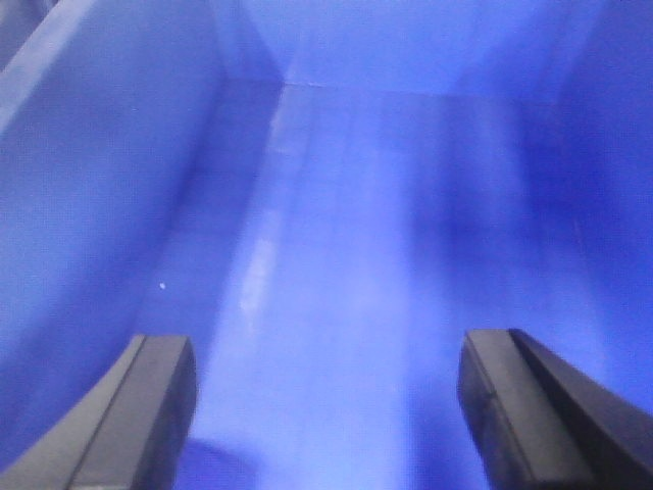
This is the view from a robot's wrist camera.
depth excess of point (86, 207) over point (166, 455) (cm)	18.5
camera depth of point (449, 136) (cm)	45.3
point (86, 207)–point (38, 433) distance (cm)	11.8
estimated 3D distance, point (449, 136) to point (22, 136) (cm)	33.6
